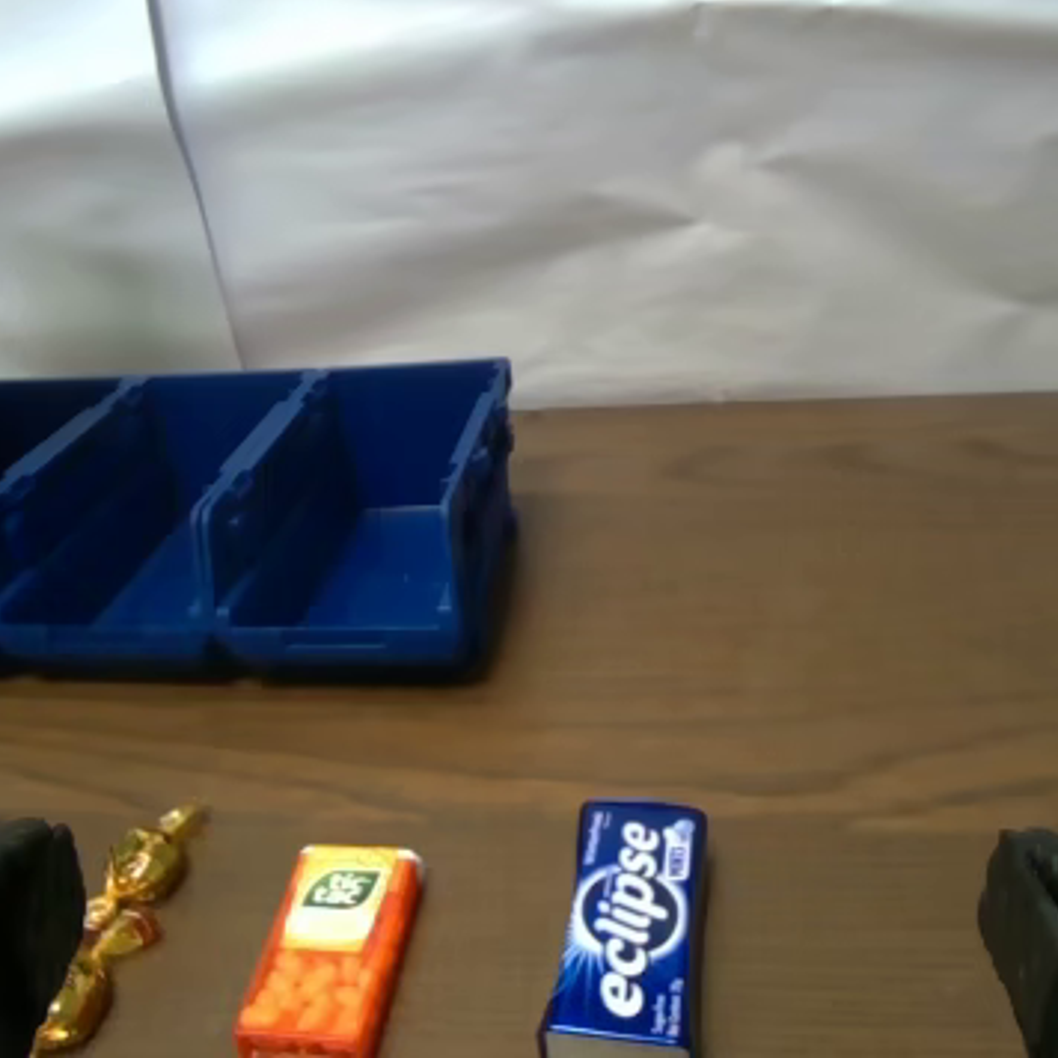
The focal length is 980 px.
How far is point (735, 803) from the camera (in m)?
0.327
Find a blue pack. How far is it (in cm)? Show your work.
Location: (631, 925)
Edges: (569, 927), (699, 934)
Size in pixels = √((699 − 569)² + (934 − 927)²) = 130 px
True size ≈ 3.5 cm
Distance from the camera = focal length × true size ÷ size in pixels = 980 × 3.5 ÷ 130 = 26.4 cm
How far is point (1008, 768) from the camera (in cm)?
32.9
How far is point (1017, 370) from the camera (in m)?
0.580
